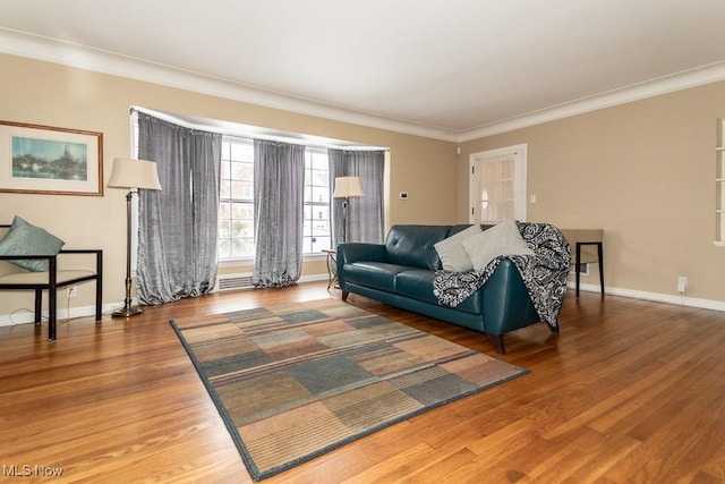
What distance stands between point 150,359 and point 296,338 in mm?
994

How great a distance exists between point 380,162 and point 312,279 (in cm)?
219

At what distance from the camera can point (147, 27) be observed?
3.05 metres

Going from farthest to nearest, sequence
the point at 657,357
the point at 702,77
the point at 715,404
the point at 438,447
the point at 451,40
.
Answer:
the point at 702,77 → the point at 451,40 → the point at 657,357 → the point at 715,404 → the point at 438,447

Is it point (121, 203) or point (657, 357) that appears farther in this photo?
point (121, 203)

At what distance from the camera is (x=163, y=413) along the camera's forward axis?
172 centimetres

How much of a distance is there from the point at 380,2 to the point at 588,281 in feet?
14.3

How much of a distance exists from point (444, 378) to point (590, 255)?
3514 mm

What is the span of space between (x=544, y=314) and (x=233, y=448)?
2262 millimetres

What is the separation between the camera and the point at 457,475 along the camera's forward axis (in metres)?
1.30

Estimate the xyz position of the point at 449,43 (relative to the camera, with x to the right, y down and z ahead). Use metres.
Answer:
(0.80, -1.82, 3.31)

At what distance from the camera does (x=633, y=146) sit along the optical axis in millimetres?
4398

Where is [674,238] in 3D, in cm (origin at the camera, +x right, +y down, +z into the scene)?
(355, -4, 409)

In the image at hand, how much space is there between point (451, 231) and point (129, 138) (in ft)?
11.4

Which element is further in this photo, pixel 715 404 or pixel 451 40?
pixel 451 40

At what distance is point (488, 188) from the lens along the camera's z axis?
616 centimetres

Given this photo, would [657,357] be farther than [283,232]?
No

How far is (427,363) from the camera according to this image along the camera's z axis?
233 centimetres

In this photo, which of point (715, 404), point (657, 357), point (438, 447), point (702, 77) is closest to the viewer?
point (438, 447)

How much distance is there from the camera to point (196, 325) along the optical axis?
10.4 feet

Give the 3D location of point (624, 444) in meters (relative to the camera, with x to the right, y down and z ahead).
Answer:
(1.08, 0.84, 1.48)

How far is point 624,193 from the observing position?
14.7 feet

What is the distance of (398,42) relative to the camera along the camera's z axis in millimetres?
3293
